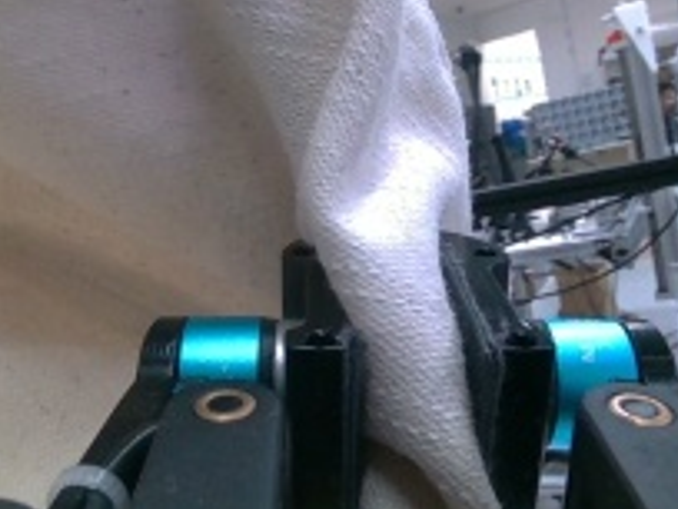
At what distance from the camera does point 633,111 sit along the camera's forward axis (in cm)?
204.7

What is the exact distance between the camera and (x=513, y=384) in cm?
8.2

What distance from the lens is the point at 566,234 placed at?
1.91 m

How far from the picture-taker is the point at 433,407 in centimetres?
8.5

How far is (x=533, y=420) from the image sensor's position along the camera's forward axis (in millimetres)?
83

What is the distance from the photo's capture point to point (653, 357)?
0.09m

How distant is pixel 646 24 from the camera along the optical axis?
202.0cm

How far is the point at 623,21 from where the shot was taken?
2.04m
